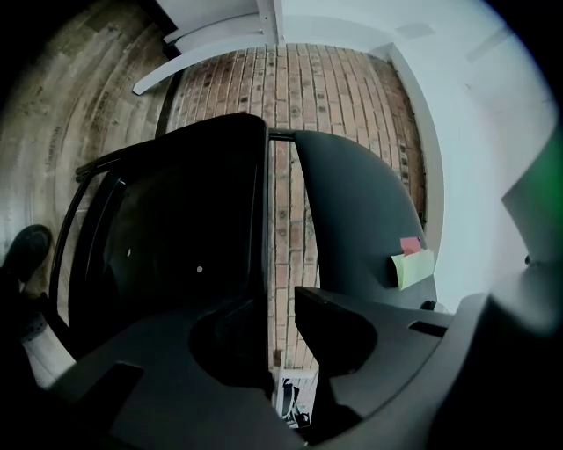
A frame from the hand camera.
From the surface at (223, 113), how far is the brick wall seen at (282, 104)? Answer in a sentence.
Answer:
The Euclidean distance from the surface at (223, 113) to the brick wall seen at (282, 104) measures 10.3 inches.
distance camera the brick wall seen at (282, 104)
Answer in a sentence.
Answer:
From the viewpoint of this photo, the brick wall seen at (282, 104) is 17.7 inches away.
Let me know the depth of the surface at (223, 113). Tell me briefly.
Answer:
The depth of the surface at (223, 113) is 18.3 inches.
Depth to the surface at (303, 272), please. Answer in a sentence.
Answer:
The surface at (303, 272) has a depth from the camera of 20.7 inches.
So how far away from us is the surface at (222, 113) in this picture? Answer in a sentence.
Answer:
From the viewpoint of this photo, the surface at (222, 113) is 18.4 inches away.
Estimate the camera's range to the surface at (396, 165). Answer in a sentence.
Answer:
The range from the camera to the surface at (396, 165) is 17.8 inches.
